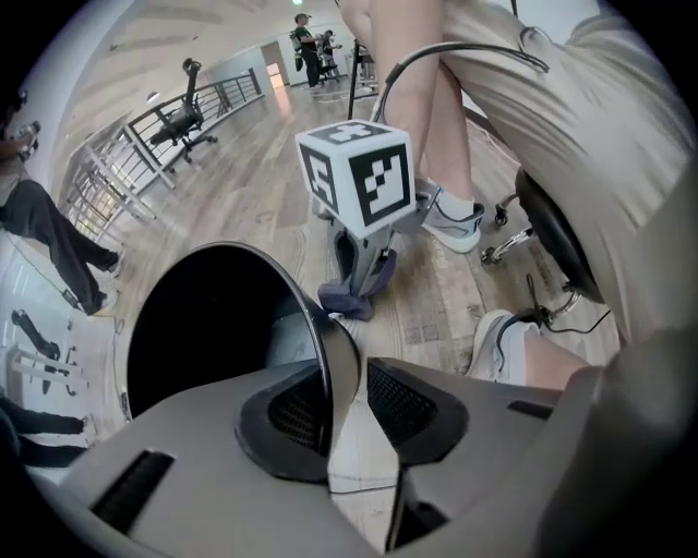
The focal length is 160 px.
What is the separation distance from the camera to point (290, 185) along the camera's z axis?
54.0 centimetres

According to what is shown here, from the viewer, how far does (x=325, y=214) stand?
16.0 cm

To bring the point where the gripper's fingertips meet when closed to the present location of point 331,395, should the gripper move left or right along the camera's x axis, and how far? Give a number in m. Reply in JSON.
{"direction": "left", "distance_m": 0.018}

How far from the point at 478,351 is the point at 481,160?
0.83m

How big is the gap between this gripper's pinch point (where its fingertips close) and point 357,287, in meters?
0.11

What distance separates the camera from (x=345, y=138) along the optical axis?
87 mm

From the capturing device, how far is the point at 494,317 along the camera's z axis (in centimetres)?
26.0

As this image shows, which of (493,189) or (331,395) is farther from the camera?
(493,189)

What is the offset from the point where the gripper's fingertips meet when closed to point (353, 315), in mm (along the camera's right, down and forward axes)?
(-3, 11, 167)

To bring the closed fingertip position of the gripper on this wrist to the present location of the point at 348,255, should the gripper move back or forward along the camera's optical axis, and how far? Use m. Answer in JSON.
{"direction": "forward", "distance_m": 0.117}

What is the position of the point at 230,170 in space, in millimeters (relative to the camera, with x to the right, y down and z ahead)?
(-674, -607, 705)

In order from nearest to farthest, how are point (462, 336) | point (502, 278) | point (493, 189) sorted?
point (462, 336) → point (502, 278) → point (493, 189)

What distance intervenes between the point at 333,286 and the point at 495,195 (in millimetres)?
658

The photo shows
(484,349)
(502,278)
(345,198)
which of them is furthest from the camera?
(502,278)

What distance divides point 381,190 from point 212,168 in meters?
1.37

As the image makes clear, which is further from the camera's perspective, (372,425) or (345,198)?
(372,425)

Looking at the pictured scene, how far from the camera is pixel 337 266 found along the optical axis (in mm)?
231

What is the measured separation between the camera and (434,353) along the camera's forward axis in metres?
0.28

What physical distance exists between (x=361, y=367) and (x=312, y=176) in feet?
1.00

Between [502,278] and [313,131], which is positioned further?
[502,278]

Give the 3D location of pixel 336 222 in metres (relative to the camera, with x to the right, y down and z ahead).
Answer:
(-0.018, -0.070, 0.200)

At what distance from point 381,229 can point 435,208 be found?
249mm

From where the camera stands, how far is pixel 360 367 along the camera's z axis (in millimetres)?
284

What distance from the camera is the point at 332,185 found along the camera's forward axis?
0.11 metres

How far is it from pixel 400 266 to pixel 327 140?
308mm

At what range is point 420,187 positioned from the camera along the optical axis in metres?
0.19

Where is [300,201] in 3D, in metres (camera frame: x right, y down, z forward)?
(-0.163, -0.251, 0.493)
